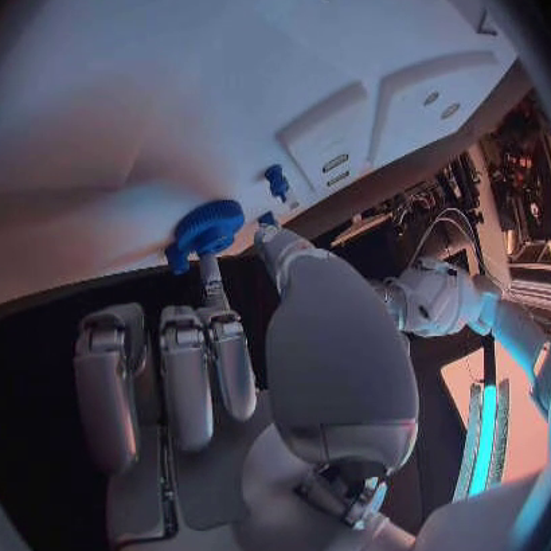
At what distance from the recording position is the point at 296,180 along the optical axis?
158mm

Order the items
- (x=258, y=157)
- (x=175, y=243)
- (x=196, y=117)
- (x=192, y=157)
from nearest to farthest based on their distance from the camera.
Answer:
(x=196, y=117) < (x=192, y=157) < (x=258, y=157) < (x=175, y=243)

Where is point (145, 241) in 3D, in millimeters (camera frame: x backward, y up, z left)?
(-118, 23, 101)

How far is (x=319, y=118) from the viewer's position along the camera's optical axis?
0.086m

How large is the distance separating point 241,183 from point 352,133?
0.276 ft

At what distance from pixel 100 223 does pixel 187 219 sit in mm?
63

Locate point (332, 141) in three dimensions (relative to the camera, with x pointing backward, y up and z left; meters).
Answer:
(-0.108, 0.072, -0.039)

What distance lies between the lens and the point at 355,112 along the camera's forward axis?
8.6cm

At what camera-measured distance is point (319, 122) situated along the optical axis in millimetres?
87

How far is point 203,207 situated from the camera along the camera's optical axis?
0.407ft

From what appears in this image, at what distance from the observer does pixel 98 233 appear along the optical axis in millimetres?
75

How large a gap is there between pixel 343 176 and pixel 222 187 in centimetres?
12.3

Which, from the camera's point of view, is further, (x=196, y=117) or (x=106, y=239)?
(x=106, y=239)

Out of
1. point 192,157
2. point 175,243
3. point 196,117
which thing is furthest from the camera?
point 175,243

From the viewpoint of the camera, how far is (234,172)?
4.30 inches

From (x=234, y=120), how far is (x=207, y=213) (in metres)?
0.066

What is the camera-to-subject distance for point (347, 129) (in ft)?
0.327

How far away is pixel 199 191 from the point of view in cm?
10.7

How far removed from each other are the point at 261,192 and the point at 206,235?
0.056 metres

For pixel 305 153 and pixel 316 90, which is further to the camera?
pixel 305 153

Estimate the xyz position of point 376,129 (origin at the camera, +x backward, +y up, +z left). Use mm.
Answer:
(-110, 88, -78)

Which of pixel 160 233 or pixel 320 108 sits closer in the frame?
pixel 320 108
